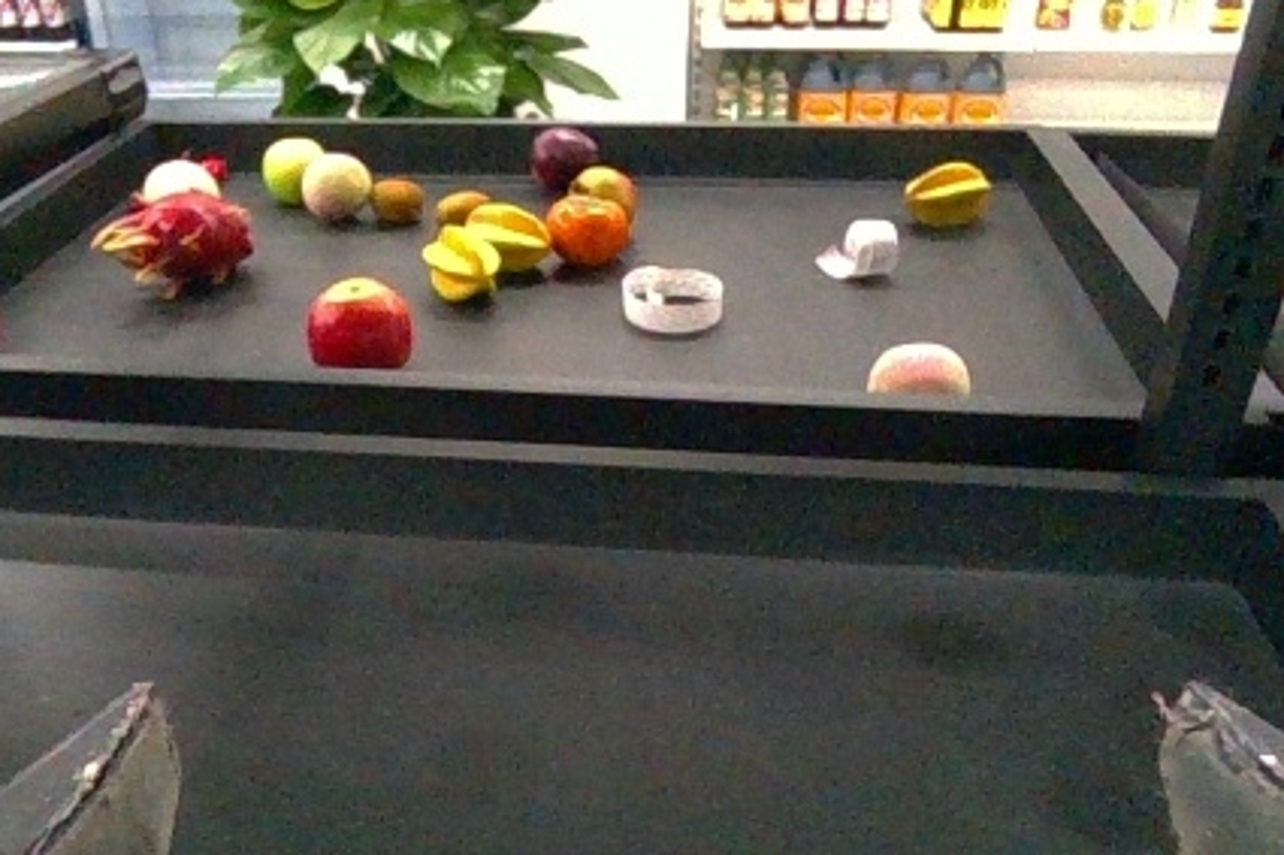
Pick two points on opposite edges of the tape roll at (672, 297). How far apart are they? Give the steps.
Real size ≈ 9.8 cm
Opposite edges: (620, 302), (723, 302)
Size in pixels = 723 - 620 = 103 px
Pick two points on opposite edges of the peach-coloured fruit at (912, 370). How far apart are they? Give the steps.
Real size ≈ 7.5 cm
Opposite edges: (871, 370), (968, 370)
Size in pixels = 968 - 871 = 97 px
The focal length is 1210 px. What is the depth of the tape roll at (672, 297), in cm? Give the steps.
Depth = focal length × real size / size in pixels = 1210 × 9.8 / 103 = 115.1 cm
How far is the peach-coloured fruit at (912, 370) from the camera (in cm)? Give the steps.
Depth = focal length × real size / size in pixels = 1210 × 7.5 / 97 = 93.6 cm
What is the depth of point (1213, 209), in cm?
72.1
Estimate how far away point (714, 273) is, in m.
1.247
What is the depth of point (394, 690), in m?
0.724
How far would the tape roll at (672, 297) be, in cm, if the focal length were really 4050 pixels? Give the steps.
Depth = focal length × real size / size in pixels = 4050 × 9.8 / 103 = 385.3 cm
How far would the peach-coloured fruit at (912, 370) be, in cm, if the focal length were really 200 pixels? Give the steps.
Depth = focal length × real size / size in pixels = 200 × 7.5 / 97 = 15.5 cm
